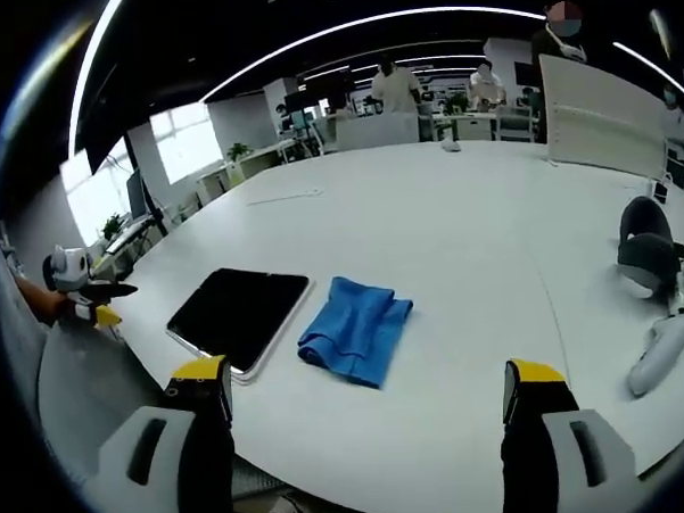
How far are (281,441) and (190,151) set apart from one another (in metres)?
5.64

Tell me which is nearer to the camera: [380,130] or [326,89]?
[380,130]

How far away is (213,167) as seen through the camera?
451.8 cm

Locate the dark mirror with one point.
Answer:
(237,316)

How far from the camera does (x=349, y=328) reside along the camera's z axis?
0.695 feet

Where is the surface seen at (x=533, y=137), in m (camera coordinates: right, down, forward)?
(2.081, -1.333, 1.750)

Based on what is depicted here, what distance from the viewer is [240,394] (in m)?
0.20

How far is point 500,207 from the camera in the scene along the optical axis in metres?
0.36

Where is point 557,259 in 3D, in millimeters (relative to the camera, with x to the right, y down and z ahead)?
(281, 5, 219)

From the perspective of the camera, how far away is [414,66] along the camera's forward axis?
421.5 cm

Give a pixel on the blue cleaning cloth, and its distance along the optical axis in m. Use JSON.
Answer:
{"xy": [356, 331], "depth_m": 0.210}

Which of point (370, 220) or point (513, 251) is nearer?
point (513, 251)

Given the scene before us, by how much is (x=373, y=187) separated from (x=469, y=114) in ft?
8.39

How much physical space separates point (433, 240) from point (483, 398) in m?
0.24

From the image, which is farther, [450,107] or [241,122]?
[241,122]

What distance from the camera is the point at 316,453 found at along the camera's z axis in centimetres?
13.7

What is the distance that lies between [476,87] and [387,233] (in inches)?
131.93

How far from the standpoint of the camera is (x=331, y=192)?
61.8cm

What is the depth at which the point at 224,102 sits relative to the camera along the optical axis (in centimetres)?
445.6
